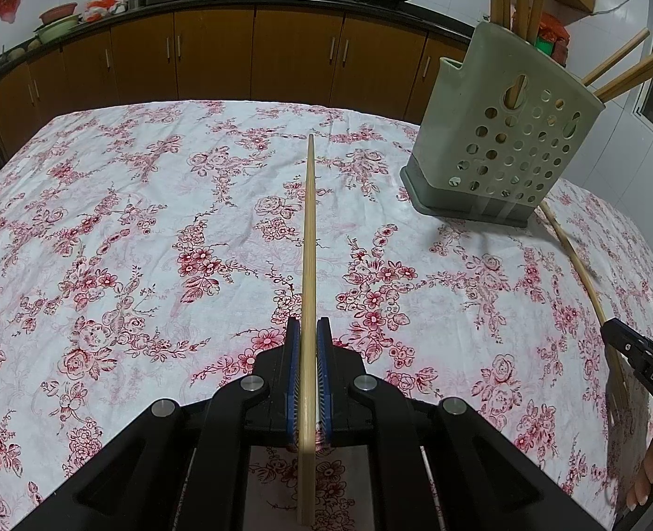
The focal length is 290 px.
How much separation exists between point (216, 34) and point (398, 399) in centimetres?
142.7

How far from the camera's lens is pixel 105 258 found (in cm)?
13.4

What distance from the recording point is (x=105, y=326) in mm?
112

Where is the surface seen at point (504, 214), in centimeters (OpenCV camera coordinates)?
(15.5, -4.2, 21.3)

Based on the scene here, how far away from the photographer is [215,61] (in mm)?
1008

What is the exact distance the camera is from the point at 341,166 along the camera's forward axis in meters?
0.224

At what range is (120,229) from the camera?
0.488 ft

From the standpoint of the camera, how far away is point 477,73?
120 millimetres

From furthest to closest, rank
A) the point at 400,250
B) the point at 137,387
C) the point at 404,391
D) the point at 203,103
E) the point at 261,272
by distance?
the point at 203,103, the point at 400,250, the point at 261,272, the point at 404,391, the point at 137,387

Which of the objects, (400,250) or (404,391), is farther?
(400,250)

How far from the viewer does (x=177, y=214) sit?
16.5 cm

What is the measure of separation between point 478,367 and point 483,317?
3.4 centimetres

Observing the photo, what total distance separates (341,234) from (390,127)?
0.613 feet

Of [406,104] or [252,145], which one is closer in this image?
[252,145]

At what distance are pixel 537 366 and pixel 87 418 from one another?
0.248 m

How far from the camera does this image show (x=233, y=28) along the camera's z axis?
2.920ft

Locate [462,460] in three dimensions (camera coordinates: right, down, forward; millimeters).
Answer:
(31, 44, 49)

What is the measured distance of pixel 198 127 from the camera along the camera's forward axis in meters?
0.234

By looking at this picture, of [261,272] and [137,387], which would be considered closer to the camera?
[137,387]

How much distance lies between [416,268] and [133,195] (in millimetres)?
199

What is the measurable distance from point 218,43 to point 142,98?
0.513 m

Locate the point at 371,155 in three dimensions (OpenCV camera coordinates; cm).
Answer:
(4.2, -9.8, 24.3)

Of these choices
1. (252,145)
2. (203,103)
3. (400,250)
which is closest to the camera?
(400,250)
